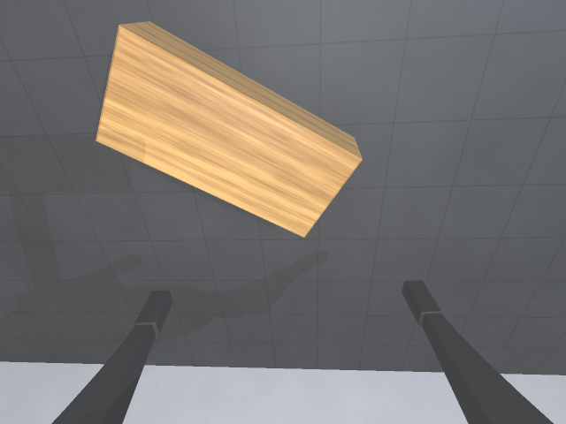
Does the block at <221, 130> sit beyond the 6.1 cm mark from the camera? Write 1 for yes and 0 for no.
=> 1
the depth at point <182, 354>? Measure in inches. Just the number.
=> 10.9
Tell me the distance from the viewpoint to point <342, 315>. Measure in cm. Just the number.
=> 23.5
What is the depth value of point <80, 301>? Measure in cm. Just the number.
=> 24.4
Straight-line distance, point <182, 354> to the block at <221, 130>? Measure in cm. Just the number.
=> 22.4
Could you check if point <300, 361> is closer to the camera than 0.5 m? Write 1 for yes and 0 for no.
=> 1
